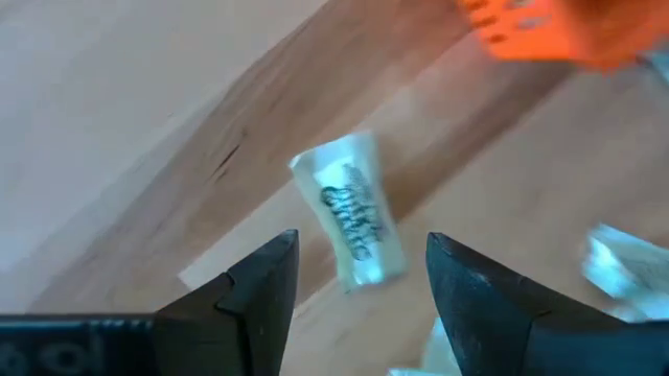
fingertip-to-Truvia sachet @ x=336, y=168 displacement:
left by 11 millimetres, up by 17 millimetres, forward by 35 millimetres
end effector lateral offset to the orange bin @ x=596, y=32:
right by 57 millimetres
wrist frame vert delta from the gripper axis to the orange bin:
up by 64 millimetres
